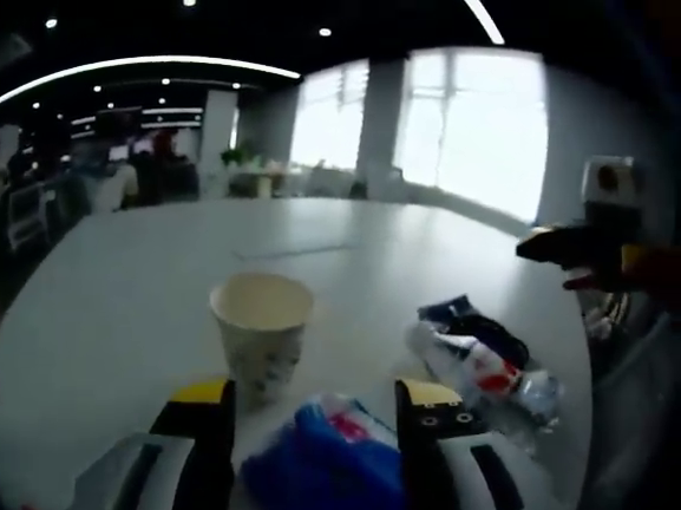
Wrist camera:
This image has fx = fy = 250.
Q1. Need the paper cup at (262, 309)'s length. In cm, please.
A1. 9.0 centimeters

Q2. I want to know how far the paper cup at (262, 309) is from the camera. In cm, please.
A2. 19.5 centimeters

